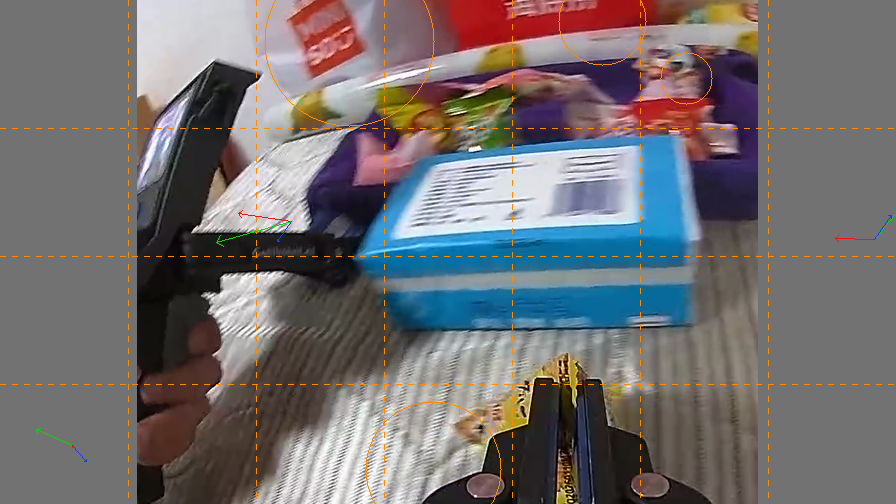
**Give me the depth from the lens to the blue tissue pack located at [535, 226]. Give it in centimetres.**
19.7 centimeters

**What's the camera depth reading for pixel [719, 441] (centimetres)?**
15.1 centimeters

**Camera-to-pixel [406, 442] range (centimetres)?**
20.4 centimeters

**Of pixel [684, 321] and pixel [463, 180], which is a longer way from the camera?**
Pixel [463, 180]

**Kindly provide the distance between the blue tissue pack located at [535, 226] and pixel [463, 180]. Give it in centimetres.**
6.2 centimeters

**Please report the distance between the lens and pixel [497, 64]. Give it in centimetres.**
44.5 centimeters

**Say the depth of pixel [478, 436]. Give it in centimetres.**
18.9 centimeters

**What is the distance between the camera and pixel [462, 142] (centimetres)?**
32.4 centimeters

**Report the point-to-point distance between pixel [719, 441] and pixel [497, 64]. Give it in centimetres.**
39.8 centimeters

